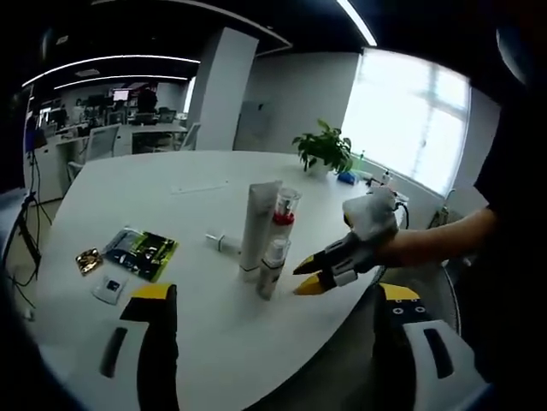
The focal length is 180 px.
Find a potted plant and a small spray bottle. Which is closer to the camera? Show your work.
Potted plant: pixel (327, 147), depth: about 101.7 cm
Small spray bottle: pixel (274, 257), depth: about 24.6 cm
Compare the depths: 24.6 < 101.7
Closer to the camera: small spray bottle
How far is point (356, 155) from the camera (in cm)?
234.0
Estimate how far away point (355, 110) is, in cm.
222.8
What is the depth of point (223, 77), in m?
2.324
